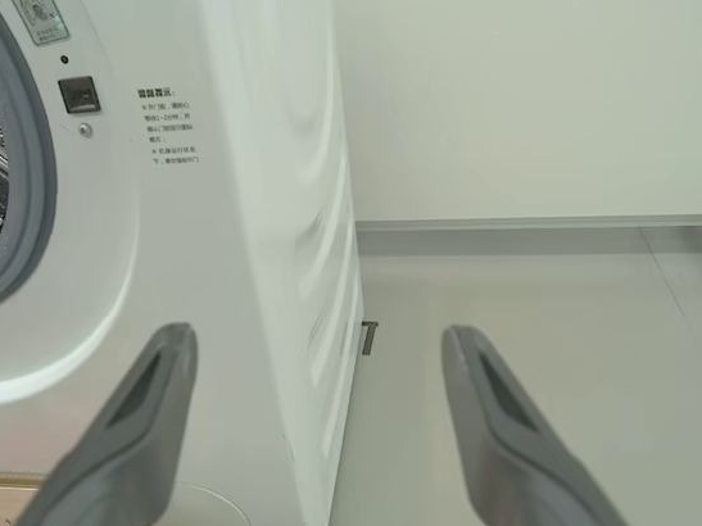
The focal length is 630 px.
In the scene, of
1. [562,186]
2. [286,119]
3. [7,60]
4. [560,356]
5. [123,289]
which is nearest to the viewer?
[7,60]

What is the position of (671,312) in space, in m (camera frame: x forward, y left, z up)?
(0.944, -0.455, -0.071)

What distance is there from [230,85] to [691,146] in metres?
0.829

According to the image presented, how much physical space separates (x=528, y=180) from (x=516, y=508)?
3.248ft

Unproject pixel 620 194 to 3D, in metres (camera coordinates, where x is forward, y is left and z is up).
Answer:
(1.025, -0.407, 0.106)

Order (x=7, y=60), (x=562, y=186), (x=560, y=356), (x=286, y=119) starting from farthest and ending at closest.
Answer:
(x=562, y=186) → (x=560, y=356) → (x=286, y=119) → (x=7, y=60)

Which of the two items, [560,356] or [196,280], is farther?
[560,356]

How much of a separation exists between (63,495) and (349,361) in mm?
749

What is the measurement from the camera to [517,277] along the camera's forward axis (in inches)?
42.33

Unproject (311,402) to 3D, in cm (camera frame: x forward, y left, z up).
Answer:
(57.0, 4.1, -12.7)

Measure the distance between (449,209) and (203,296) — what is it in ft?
2.267

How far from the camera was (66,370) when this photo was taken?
472mm

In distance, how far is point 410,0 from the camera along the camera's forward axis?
916mm

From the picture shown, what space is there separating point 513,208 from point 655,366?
33.1 centimetres

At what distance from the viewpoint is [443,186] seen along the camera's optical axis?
1040 millimetres

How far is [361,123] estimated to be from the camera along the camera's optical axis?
3.287 ft

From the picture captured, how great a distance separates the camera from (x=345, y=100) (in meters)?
0.983

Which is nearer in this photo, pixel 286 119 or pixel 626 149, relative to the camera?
pixel 286 119

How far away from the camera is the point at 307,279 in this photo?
22.49 inches

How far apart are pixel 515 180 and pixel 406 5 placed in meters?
0.308

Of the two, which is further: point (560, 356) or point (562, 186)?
point (562, 186)

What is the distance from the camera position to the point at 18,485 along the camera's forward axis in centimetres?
53.1

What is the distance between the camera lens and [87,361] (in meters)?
0.461
